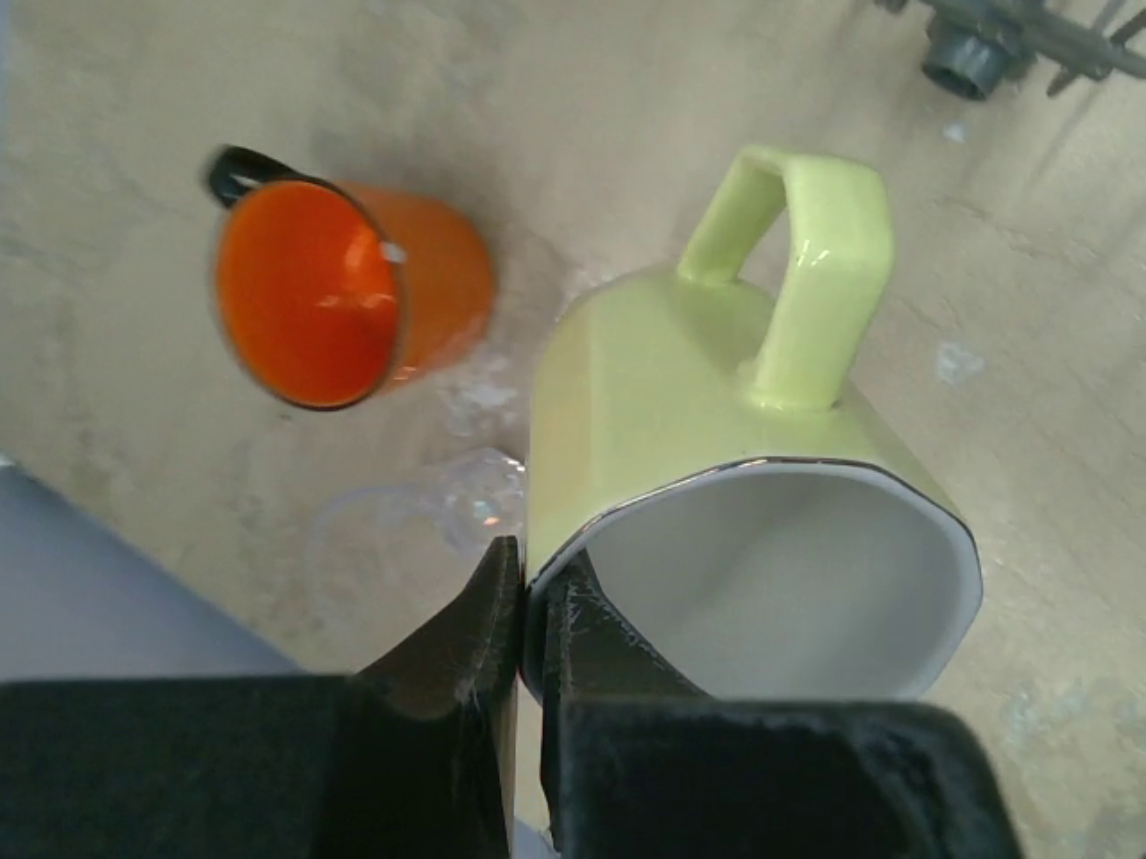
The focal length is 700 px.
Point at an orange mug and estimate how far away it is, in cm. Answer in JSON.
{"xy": [355, 287], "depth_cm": 34.2}
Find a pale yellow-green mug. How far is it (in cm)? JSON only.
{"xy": [758, 523], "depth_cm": 16.8}
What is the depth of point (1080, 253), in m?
0.25
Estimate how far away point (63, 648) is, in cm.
42.1
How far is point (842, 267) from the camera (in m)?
0.10
